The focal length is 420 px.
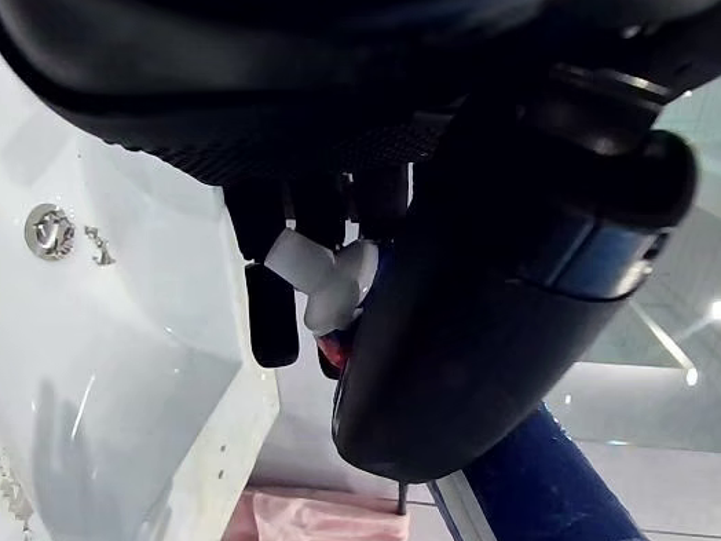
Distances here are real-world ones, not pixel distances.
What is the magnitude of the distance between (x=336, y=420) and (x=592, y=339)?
4.9cm

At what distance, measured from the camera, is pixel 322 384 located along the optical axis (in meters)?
0.704

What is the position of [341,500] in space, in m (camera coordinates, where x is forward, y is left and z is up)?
(0.790, 0.036, -0.451)

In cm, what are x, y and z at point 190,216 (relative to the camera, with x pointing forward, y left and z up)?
(50.2, 20.3, 6.3)

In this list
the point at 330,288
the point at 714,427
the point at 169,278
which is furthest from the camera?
the point at 714,427

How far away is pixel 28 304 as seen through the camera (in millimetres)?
409

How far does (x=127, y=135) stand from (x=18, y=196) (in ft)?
1.424

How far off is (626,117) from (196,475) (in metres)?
0.557

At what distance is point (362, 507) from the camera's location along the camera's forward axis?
0.783 m

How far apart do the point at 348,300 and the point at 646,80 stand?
73 mm

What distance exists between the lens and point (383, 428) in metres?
0.072

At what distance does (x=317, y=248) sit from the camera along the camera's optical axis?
0.117 metres

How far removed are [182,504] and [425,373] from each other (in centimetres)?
52.3

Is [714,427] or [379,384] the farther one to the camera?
[714,427]

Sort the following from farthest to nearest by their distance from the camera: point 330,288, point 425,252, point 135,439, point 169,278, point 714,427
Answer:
point 714,427 > point 169,278 > point 135,439 > point 330,288 > point 425,252

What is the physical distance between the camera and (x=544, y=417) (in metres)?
0.086

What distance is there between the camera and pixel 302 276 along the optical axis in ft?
0.373

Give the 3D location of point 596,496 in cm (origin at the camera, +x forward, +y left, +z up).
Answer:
(7.7, -4.5, -4.3)

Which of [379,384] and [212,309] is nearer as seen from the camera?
[379,384]

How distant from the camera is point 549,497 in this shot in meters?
0.074

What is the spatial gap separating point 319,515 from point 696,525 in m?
0.713

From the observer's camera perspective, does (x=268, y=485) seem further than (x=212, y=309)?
Yes

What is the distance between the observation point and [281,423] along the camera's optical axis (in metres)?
0.764
